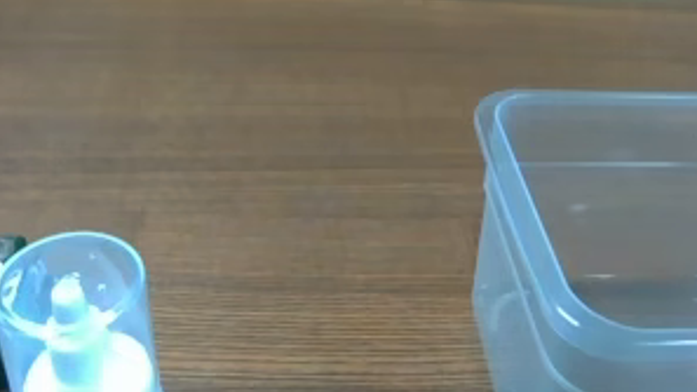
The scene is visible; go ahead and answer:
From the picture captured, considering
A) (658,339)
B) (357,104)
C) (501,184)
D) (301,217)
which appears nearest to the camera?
(658,339)

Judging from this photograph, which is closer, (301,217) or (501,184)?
(501,184)

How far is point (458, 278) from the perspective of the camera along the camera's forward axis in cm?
36.0

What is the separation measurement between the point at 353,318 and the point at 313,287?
0.081ft

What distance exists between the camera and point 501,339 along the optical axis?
29.8cm

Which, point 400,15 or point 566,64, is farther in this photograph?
point 400,15

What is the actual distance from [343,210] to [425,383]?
0.111 metres

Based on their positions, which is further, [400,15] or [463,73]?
[400,15]

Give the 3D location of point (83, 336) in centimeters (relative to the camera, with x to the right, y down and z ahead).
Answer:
(-5.2, 2.7, 15.4)

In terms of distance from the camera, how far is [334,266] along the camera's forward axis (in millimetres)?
361

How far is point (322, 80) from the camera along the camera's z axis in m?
0.496

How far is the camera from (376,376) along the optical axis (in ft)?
1.025

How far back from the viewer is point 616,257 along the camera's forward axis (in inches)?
14.45

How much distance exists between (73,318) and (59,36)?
0.417 m

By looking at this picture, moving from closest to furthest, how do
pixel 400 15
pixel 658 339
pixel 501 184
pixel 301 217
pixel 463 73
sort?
pixel 658 339
pixel 501 184
pixel 301 217
pixel 463 73
pixel 400 15

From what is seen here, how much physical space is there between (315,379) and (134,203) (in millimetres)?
141

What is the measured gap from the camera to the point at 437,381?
31.2 centimetres

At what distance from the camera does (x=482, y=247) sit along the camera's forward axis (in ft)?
1.042

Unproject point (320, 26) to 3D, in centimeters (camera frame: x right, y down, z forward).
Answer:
(-2.1, -12.6, 55.9)

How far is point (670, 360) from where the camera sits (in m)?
0.224

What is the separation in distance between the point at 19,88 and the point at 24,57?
0.042 metres

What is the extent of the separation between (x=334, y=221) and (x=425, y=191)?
56 mm

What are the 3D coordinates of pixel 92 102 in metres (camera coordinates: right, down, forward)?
(-0.154, -0.057, 0.459)
